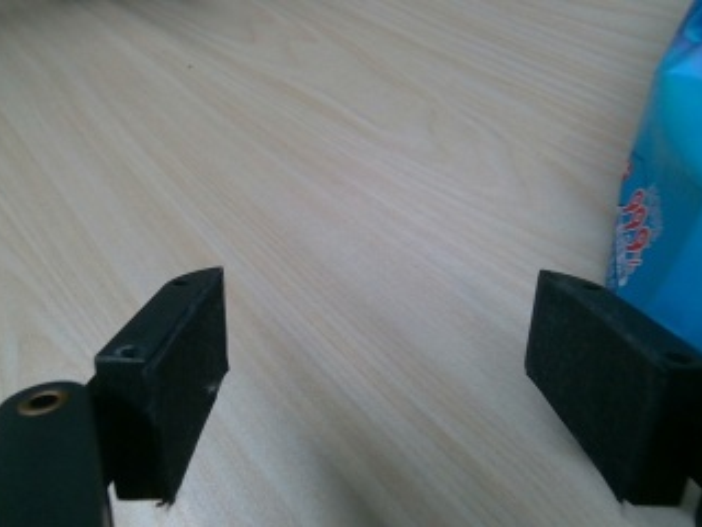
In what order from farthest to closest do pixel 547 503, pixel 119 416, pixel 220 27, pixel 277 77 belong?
pixel 220 27, pixel 277 77, pixel 547 503, pixel 119 416

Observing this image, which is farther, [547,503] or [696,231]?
[547,503]

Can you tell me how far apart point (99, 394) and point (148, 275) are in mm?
115

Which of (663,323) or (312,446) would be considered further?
(312,446)

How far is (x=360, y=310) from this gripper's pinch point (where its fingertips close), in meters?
0.043

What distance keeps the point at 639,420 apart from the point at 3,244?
8.73 inches

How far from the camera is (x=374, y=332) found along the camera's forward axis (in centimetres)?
15.0

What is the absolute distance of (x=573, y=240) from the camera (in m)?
0.163

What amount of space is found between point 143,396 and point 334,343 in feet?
0.287

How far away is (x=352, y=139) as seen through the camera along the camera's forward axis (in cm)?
20.6

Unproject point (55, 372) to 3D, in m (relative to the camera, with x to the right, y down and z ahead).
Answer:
(-0.097, 0.036, 0.152)

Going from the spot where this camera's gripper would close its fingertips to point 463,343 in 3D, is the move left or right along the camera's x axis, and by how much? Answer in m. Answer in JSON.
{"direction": "right", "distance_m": 0.030}

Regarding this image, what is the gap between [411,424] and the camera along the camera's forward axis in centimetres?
13.2

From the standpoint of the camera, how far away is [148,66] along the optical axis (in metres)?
0.261

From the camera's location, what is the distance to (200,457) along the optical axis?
13.2 cm

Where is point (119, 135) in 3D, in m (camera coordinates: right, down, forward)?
(-0.112, -0.062, 0.226)

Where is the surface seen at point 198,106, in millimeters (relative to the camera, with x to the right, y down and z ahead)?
(-76, -78, 233)

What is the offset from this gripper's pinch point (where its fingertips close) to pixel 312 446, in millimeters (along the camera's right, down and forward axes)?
(-15, 44, 18)

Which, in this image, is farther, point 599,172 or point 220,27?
point 220,27

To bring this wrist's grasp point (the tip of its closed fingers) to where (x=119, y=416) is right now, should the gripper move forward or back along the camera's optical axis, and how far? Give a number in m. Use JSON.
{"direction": "back", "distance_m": 0.047}

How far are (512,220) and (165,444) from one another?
13.9cm

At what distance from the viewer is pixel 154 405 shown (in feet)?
0.215

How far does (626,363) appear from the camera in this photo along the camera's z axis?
0.072m

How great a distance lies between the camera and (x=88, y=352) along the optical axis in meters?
0.155

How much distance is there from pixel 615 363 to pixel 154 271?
0.494ft

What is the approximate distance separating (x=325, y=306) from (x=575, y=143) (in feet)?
0.390

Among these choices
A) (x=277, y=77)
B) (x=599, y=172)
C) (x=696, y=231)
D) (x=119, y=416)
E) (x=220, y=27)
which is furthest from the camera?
(x=220, y=27)
